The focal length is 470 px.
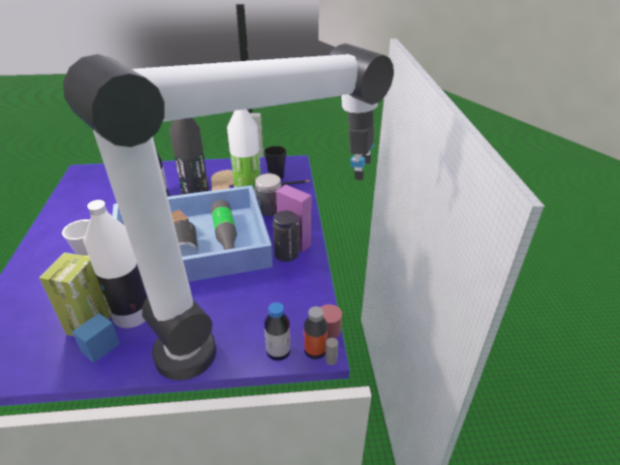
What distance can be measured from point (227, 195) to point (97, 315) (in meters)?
0.537

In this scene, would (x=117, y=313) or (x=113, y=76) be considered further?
(x=117, y=313)

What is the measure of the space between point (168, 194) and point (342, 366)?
829 millimetres

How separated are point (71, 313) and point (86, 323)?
41mm

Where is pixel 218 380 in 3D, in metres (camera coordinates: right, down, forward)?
(-0.189, 0.305, 0.961)

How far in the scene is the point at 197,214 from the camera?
1.421m

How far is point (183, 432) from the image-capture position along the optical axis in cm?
82.6

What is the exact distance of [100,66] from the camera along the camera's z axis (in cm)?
61.9

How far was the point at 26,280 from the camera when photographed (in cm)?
119.5

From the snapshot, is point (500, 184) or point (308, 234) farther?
point (308, 234)

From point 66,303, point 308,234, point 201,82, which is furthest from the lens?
point 308,234

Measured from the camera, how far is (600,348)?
2208 mm

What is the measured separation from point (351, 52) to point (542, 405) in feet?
5.733

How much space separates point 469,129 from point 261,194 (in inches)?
24.84

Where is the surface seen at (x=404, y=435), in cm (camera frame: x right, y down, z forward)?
(32.9, 70.6, 162.1)

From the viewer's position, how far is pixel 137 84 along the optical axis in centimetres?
61.1

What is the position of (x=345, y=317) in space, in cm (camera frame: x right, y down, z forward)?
(17.9, 42.9, 235.7)

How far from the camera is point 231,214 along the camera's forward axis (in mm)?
1343

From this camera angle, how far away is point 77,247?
1229mm

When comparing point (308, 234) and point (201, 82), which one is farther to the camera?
point (308, 234)

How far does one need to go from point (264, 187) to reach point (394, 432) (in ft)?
3.523

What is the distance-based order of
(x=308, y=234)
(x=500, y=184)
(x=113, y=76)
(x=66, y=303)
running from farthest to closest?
(x=308, y=234)
(x=66, y=303)
(x=500, y=184)
(x=113, y=76)

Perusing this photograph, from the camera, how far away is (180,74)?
2.250 feet
